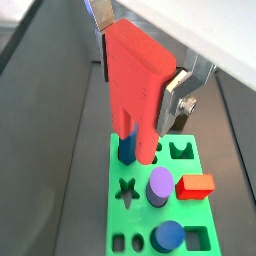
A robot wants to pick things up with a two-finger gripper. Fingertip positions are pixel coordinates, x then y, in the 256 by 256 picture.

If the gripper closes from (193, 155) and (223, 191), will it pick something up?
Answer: No

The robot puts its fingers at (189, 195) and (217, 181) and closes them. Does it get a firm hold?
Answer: No

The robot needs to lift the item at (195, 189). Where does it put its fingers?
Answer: [[179, 168], [207, 210]]

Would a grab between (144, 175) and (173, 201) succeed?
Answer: Yes

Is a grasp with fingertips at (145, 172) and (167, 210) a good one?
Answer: Yes

